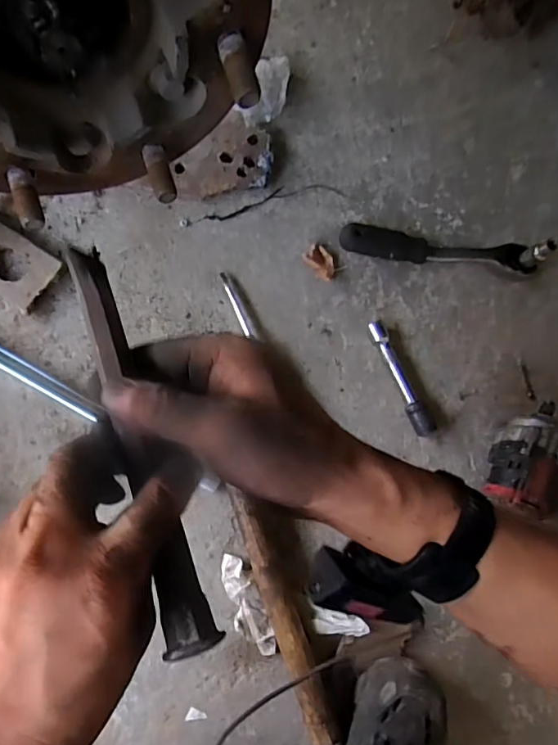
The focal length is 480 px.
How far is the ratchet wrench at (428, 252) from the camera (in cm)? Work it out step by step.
Opposite edges: (338, 240), (546, 259)
True span across the line of sight: about 25.0 cm
Apparent span = sqrt((546 - 338)^2 + (259 - 240)^2) = 209 px
Distance = focal length * true span / apparent span = 480 * 25.0 / 209 = 57.4 cm
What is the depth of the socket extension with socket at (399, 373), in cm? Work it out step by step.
Opposite edges: (370, 322), (430, 436)
True span across the line of sight: about 15.4 cm
Apparent span = sqrt((430 - 370)^2 + (436 - 322)^2) = 129 px
Distance = focal length * true span / apparent span = 480 * 15.4 / 129 = 57.3 cm
